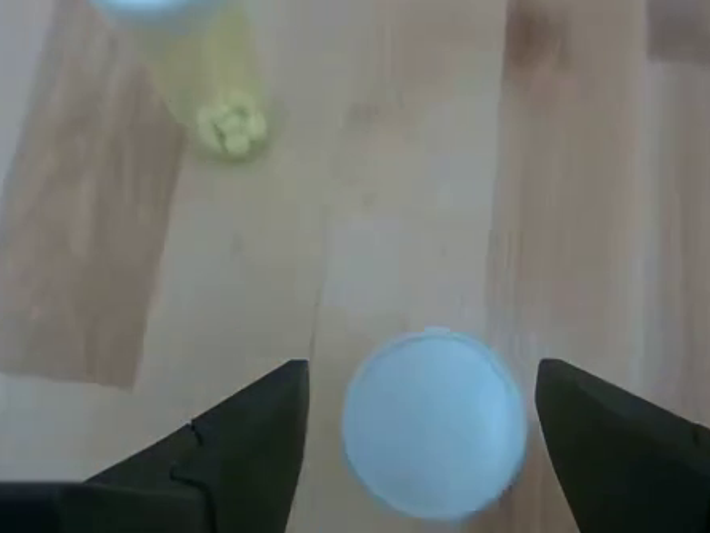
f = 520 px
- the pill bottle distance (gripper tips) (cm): 3.2
